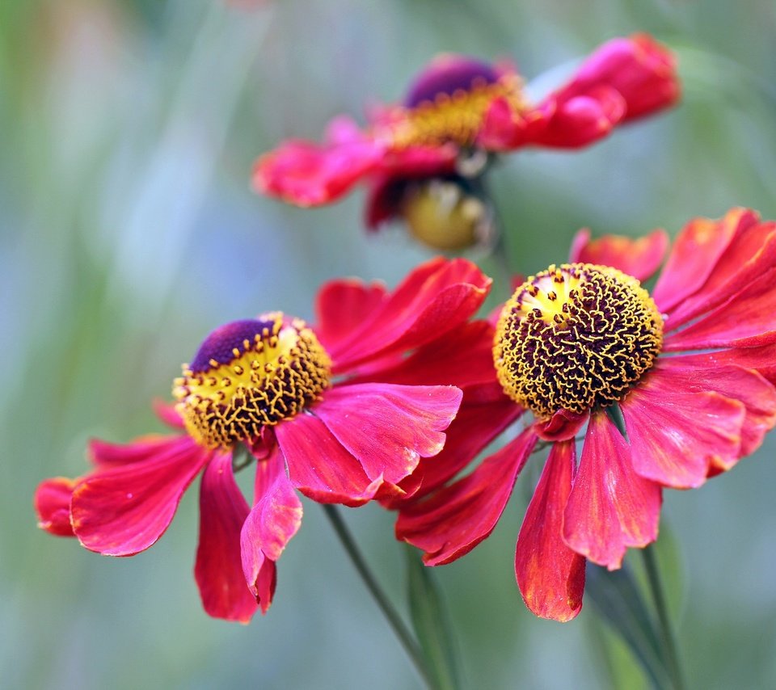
- line length the flower center disc at pixel (575, 339) to point (62, 561): 5.4 inches
- nearer to lens (the flower center disc at pixel (575, 339) / point (571, 168)): The flower center disc at pixel (575, 339)
- the red flower at pixel (280, 430) camera distance: 5.8 inches
- the blurred flower in background at pixel (466, 137) depth from viewpoint: 7.9 inches
- point (729, 378) compared to point (480, 163), nearer: Point (729, 378)
